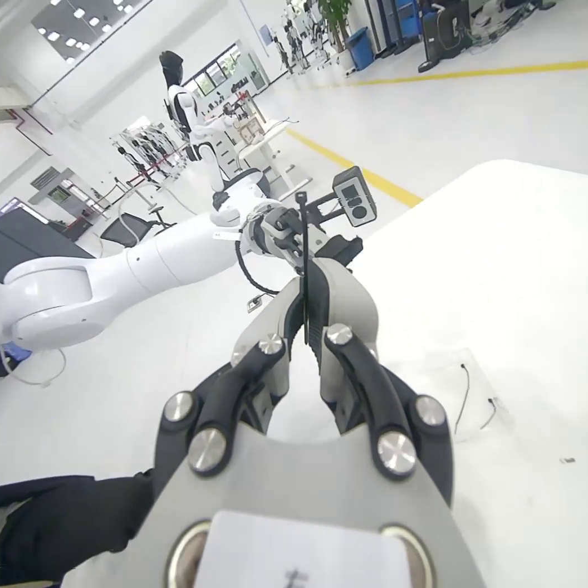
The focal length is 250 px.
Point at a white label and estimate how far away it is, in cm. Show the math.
Location: (304, 551)
Edge pixels: (204, 549), (407, 549)
Size in the image = 407 − 204 = 203 px
Real size ≈ 3.6 cm
Distance = focal length × real size ÷ size in the image = 250 × 3.6 ÷ 203 = 4.4 cm
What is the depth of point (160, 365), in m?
1.87
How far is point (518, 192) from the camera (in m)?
0.48
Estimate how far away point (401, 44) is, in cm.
384.6
